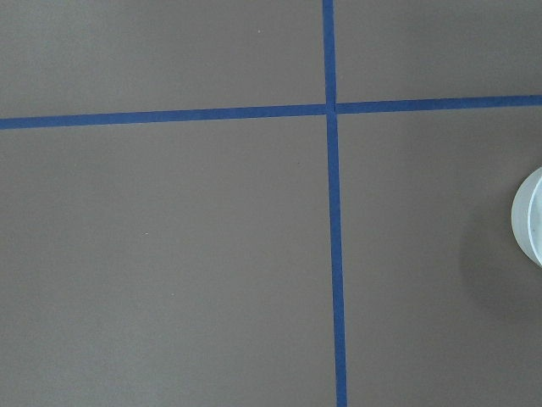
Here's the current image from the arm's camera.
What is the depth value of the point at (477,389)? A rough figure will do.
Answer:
Roughly 36 centimetres.
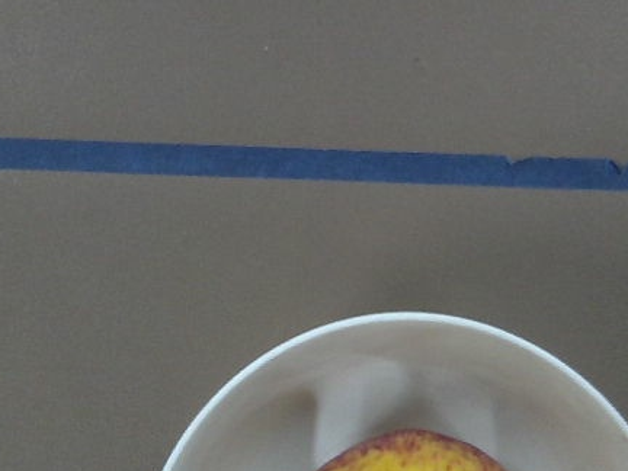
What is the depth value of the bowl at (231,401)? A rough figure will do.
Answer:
Roughly 16 centimetres.
